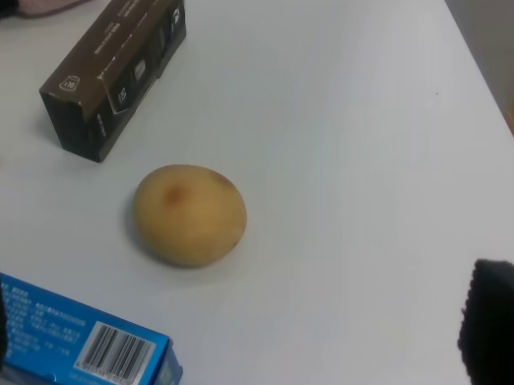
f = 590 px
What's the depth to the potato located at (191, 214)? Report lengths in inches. ~14.2 inches
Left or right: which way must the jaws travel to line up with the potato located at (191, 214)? left
